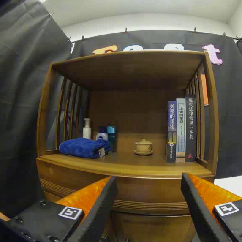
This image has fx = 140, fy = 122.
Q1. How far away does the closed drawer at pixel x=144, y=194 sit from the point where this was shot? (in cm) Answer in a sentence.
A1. Measured from the camera, the closed drawer at pixel x=144, y=194 is 30.1 centimeters away.

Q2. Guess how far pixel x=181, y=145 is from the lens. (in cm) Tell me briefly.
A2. Pixel x=181, y=145 sits 44.1 centimeters from the camera.

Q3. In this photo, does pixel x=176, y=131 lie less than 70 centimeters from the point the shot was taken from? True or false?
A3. True

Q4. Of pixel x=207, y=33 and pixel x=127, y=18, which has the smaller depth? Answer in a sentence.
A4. Out of pixel x=207, y=33 and pixel x=127, y=18, closest to the camera is pixel x=207, y=33.

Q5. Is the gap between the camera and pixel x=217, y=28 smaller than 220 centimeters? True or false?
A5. True

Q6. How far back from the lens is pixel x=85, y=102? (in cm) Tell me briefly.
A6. Measured from the camera, pixel x=85, y=102 is 79.8 centimeters away.

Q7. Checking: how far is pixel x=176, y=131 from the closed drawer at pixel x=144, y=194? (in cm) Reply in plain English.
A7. Straight-line distance, pixel x=176, y=131 to the closed drawer at pixel x=144, y=194: 27.0 centimeters.

